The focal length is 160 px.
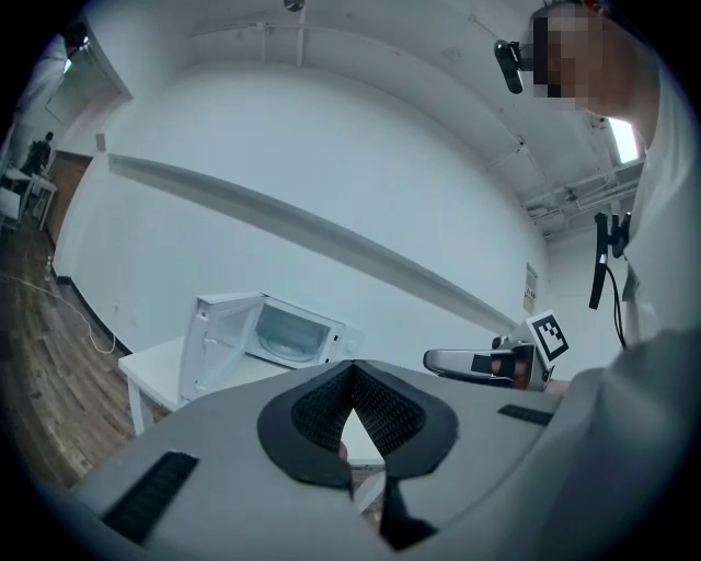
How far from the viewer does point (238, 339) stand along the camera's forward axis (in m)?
0.46

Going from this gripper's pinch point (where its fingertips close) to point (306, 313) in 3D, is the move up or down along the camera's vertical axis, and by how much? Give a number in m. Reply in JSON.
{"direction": "down", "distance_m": 0.081}

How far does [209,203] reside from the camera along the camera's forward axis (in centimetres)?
85.0

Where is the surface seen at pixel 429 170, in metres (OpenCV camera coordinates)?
(0.607, -0.853, 1.083)

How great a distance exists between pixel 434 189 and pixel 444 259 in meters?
0.54

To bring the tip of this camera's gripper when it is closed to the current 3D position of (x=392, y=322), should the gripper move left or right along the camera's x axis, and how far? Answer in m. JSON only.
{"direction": "right", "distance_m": 0.266}

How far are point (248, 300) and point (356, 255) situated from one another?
2.428 ft

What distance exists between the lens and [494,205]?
127.7cm

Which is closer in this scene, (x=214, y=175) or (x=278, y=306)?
(x=278, y=306)

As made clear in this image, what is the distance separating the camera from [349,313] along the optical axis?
1016 mm

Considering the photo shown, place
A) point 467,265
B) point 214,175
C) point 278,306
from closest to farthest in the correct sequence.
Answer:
point 278,306 → point 214,175 → point 467,265

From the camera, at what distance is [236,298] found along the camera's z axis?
0.34 meters

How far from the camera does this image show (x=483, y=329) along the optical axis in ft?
4.24

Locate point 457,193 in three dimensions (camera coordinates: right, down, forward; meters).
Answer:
(0.865, -0.710, 1.136)

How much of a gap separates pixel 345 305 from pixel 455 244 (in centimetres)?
89.6

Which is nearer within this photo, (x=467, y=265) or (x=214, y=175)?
(x=214, y=175)

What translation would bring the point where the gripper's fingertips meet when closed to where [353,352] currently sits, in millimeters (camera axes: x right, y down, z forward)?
(-3, 240, 522)

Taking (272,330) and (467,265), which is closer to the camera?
(272,330)

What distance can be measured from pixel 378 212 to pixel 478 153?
5.384 ft

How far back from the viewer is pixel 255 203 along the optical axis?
3.018ft

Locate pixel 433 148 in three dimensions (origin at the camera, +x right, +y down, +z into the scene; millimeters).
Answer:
(701, -1136, 1123)

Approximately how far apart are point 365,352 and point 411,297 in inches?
19.30

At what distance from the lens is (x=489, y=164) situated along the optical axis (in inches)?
52.05

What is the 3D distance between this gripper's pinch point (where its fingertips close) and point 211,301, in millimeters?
289

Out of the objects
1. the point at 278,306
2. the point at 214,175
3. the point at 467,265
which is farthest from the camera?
the point at 467,265

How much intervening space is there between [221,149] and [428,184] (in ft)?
4.79

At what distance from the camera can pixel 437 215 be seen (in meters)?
1.06
